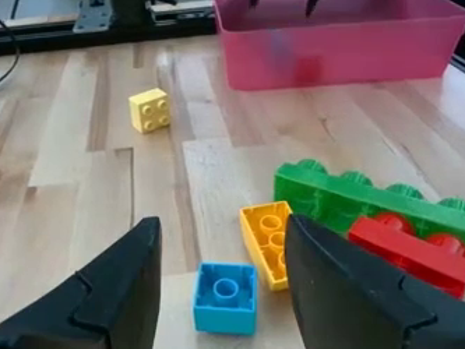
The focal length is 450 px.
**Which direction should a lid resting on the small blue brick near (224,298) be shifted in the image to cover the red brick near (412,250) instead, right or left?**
right

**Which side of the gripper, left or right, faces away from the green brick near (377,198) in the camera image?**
left

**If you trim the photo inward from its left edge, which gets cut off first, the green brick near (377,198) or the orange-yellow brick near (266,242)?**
the orange-yellow brick

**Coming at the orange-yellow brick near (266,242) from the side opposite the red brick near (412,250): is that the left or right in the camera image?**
left

